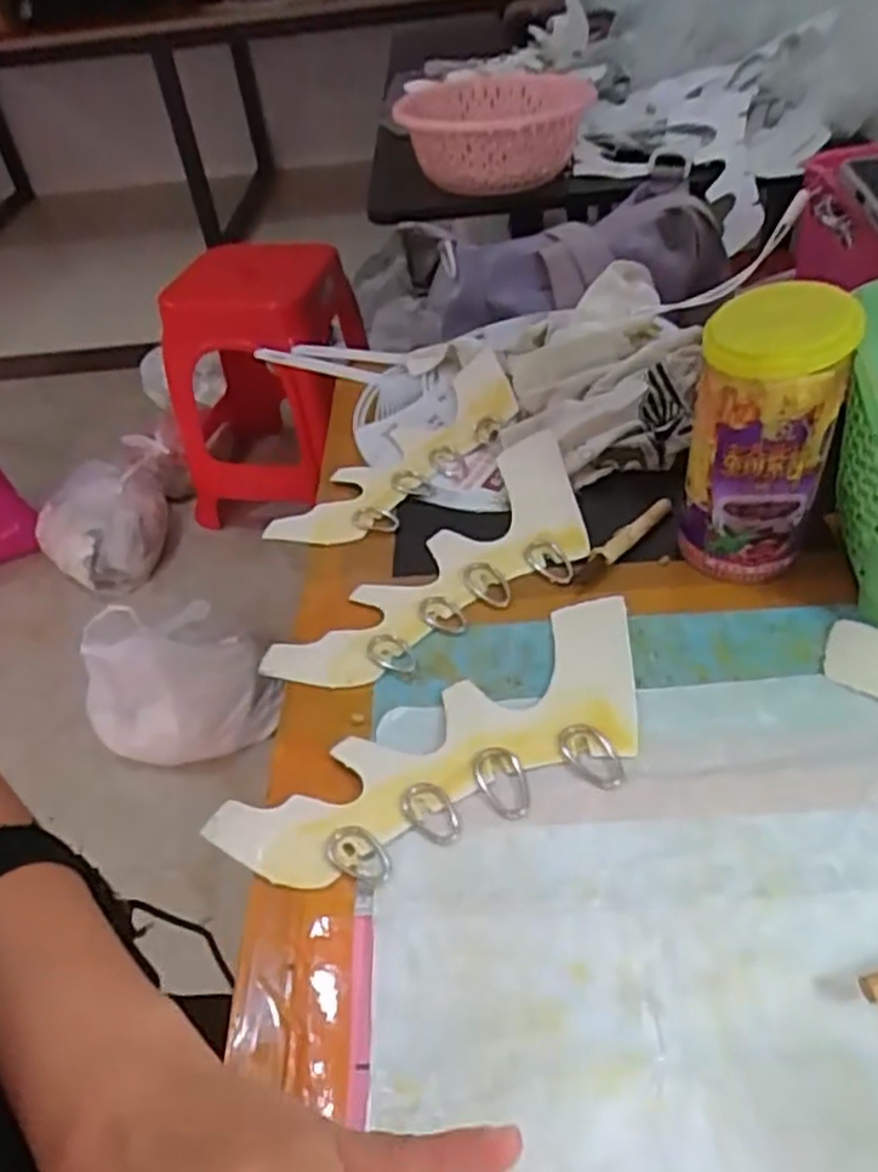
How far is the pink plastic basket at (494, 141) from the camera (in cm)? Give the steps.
Endpoints: (393, 106), (595, 99)
Actual size: about 23.5 cm
Size in the image = sqrt((595 - 393)^2 + (106 - 99)^2) = 202 px
Focal length: about 810 px
Depth = focal length * actual size / size in the image = 810 * 23.5 / 202 = 94.2 cm
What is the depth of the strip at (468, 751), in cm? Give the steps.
Endpoints: (206, 840), (622, 597)
Actual size: about 21.7 cm
Size in the image = sqrt((622 - 206)^2 + (840 - 597)^2) = 482 px
Depth = focal length * actual size / size in the image = 810 * 21.7 / 482 = 36.5 cm
